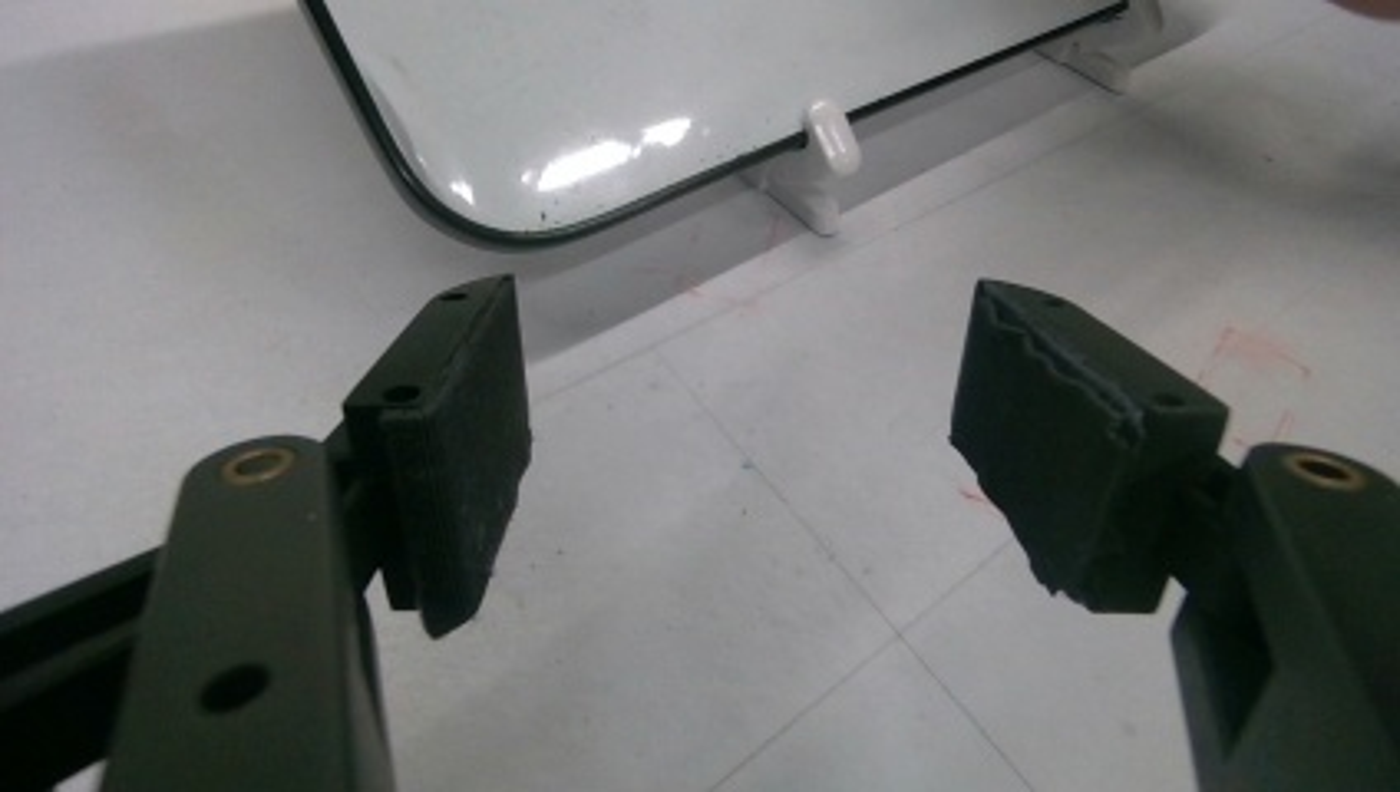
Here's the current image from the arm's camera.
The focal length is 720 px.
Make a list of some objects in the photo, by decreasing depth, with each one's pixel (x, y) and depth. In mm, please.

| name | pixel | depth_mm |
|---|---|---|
| white plastic hook | [800, 183] | 215 |
| white glossy board | [503, 117] | 162 |

